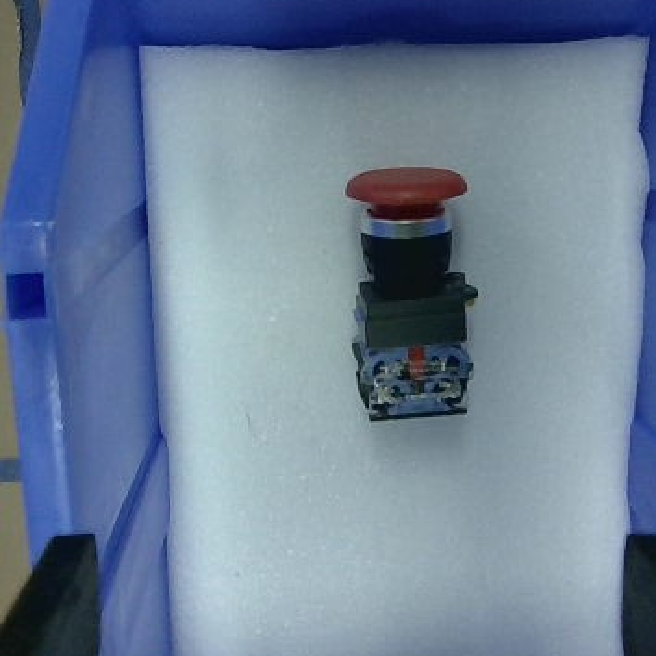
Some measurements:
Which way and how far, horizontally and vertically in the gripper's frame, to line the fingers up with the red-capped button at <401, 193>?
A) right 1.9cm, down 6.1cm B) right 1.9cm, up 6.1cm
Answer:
B
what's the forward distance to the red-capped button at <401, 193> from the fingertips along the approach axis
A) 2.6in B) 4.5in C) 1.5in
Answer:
B
